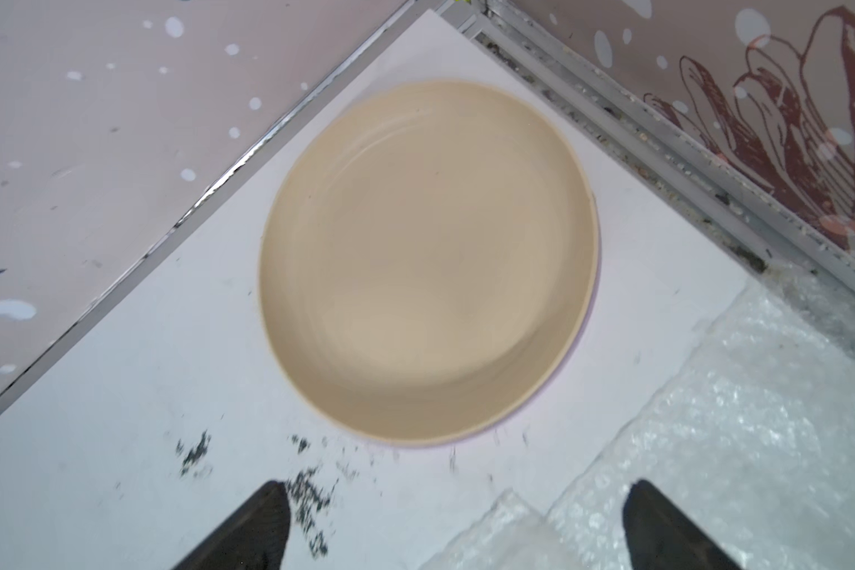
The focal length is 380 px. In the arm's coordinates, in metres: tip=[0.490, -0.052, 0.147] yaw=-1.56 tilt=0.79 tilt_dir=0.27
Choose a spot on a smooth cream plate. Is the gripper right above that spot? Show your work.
Smooth cream plate: pixel (427, 263)
Where the gripper would land: (513, 449)
Error right in the image ~ -0.044 m
Error up in the image ~ 0.098 m
Image right, in the arm's axes = (cos(yaw), sin(yaw)) = (cos(-1.56), sin(-1.56)) = (0.011, -1.000)
Image up, in the arm's axes = (-sin(yaw), cos(yaw)) = (1.000, 0.011)
Move = error right * image right + error up * image up = -0.044 * (0.011, -1.000) + 0.098 * (1.000, 0.011) = (0.098, 0.045) m
Goal = tip + move = (0.490, -0.052) + (0.098, 0.045) = (0.588, -0.007) m
Length of the move = sqrt(0.098**2 + 0.045**2) = 0.108 m
Lined up (within 0.02 m)? 0.108 >= 0.02, so no
